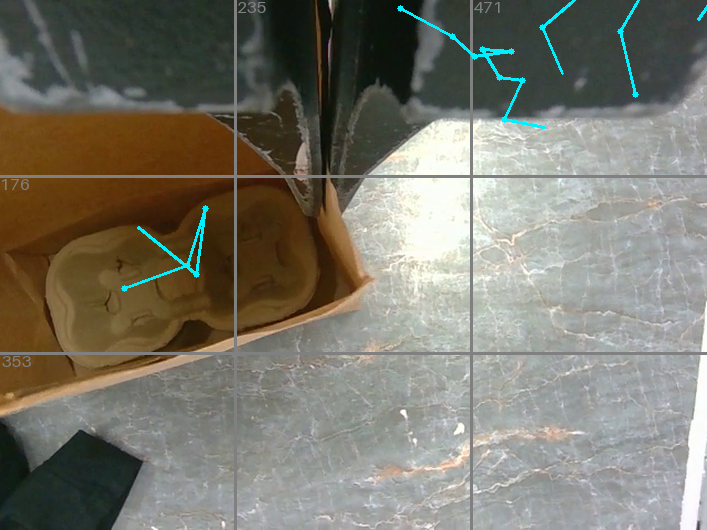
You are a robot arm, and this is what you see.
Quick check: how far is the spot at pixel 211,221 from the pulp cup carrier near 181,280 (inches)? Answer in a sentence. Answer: The distance is about 1.8in.
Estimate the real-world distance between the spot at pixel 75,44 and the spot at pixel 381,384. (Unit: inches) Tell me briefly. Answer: About 15.6in, straight-line.
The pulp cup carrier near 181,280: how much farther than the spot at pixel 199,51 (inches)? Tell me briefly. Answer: Roughly 11.4in farther from the camera.
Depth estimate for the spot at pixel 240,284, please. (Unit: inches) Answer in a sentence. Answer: The spot at pixel 240,284 sits about 12.7in away.
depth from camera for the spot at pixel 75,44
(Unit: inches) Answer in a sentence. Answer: I'd estimate 1.1in.
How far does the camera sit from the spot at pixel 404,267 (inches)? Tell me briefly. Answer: About 16.3in.
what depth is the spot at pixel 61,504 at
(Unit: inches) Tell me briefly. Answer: 14.1in, roughly.
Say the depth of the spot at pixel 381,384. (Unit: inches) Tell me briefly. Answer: 16.0in from the camera.
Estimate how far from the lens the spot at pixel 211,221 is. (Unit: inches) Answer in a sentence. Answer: The camera is 12.8in from the spot at pixel 211,221.
